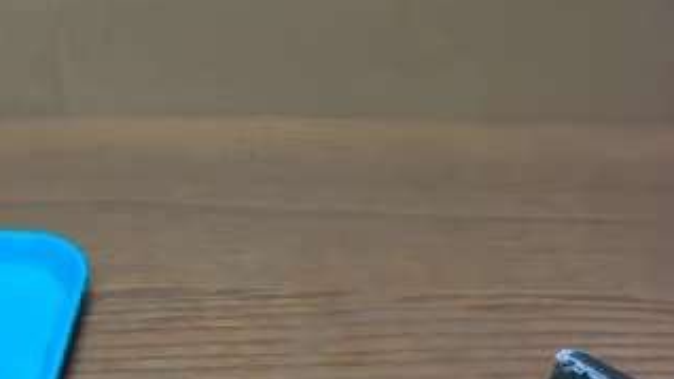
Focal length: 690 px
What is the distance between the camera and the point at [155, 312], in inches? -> 15.0 in
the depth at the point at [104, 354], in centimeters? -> 34.9 cm
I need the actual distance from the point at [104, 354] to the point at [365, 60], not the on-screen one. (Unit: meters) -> 0.364 m
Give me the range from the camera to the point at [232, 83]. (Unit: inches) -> 24.2 in
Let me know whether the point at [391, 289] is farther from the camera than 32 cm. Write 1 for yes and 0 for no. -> 1
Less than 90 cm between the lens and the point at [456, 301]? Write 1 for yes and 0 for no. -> 1
